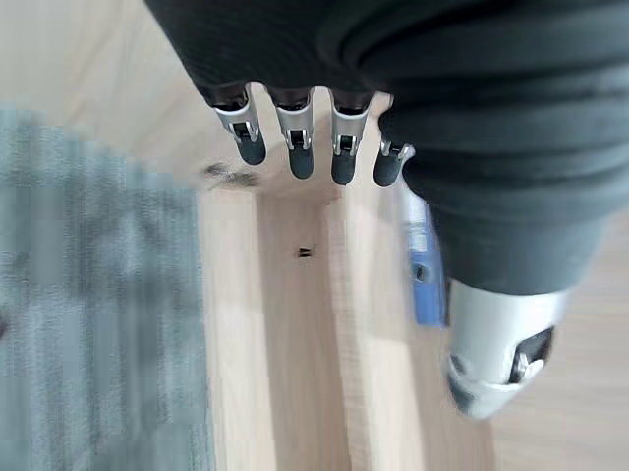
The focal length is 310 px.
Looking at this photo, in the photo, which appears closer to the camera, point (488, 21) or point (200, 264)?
point (488, 21)

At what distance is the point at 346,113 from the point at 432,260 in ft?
1.073

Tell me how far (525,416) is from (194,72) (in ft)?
2.278

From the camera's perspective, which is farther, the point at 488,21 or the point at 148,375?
the point at 148,375

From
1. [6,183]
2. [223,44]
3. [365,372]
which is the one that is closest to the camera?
[223,44]

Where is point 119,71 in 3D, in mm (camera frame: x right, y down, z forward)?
(-235, -211, 354)

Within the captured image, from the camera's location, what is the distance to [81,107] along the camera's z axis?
0.418m

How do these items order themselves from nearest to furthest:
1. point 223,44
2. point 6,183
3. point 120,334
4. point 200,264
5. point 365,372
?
point 223,44 < point 365,372 < point 6,183 < point 120,334 < point 200,264

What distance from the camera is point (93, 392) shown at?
52.6 centimetres

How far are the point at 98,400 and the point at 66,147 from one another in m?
0.444

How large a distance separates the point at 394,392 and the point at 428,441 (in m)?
0.123

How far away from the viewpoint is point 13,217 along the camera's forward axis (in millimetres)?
475

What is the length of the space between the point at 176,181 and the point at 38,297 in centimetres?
29.9

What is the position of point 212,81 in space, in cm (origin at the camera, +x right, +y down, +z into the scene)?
(-3.1, -4.8, 8.6)

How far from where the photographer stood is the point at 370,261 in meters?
0.392

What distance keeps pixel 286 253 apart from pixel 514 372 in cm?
70.7

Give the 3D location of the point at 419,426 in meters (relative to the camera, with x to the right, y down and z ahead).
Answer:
(0.138, 0.248, 0.437)

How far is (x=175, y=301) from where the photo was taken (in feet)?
2.099

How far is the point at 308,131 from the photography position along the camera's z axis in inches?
6.53

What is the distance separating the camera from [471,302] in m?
0.070

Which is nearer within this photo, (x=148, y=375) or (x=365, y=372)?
(x=365, y=372)

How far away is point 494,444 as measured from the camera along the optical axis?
0.576 meters

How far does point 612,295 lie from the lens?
0.464m
